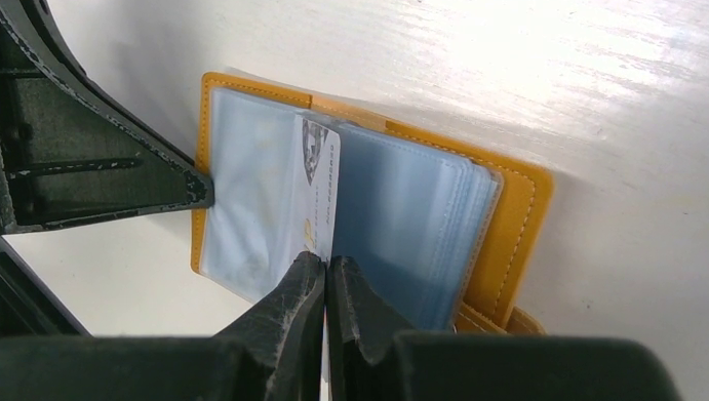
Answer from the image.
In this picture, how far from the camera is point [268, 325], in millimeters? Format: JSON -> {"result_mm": 85}
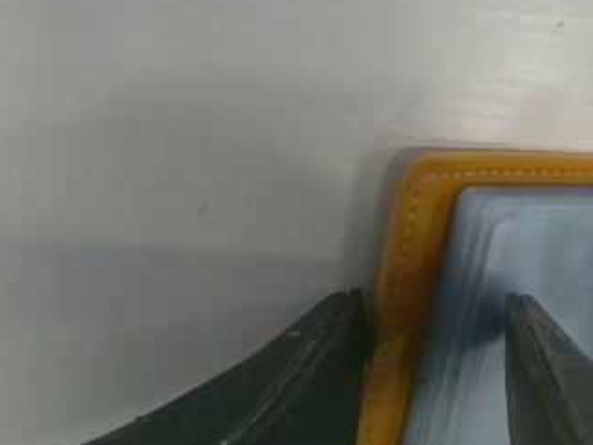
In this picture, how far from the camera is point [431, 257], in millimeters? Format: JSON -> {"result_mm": 147}
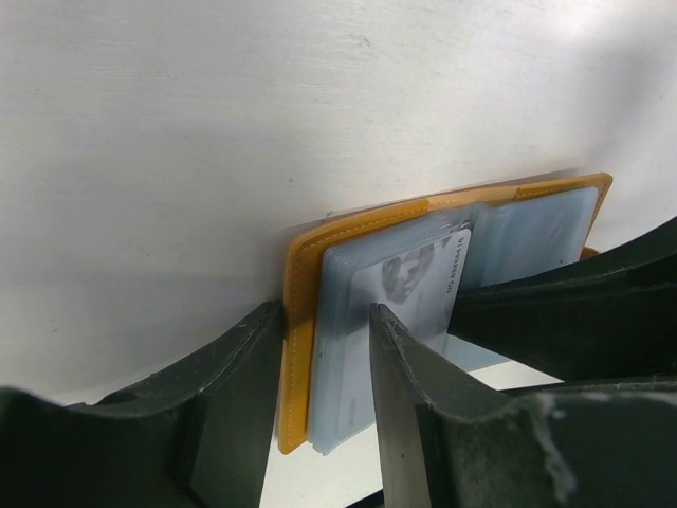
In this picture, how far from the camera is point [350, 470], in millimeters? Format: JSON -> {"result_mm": 243}
